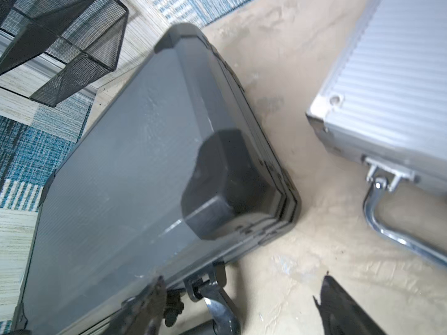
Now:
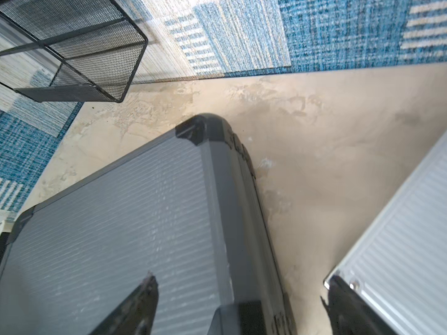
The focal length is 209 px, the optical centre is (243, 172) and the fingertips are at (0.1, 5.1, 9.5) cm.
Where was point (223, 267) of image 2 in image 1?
[202, 114]
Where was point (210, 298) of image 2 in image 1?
[194, 142]
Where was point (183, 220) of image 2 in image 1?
[167, 105]
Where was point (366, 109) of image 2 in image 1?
out of view
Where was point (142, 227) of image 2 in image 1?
[136, 133]
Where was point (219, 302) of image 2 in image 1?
[201, 140]
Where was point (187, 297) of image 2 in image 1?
[176, 154]
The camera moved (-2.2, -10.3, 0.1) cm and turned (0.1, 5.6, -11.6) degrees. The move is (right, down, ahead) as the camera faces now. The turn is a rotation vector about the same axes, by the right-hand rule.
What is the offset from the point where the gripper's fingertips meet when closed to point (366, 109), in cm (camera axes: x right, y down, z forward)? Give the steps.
Match in image 1: out of view, so can't triangulate
Depth ~ 25.1 cm
Right of the camera ~ 14.9 cm
Down from the camera ~ -7.0 cm
Offset = (right, down, depth) - fingertips = (14.9, -7.0, 25.1) - (0.1, 5.1, 9.5) = (14.8, -12.1, 15.6) cm
Would closing now pinch that exact spot? no
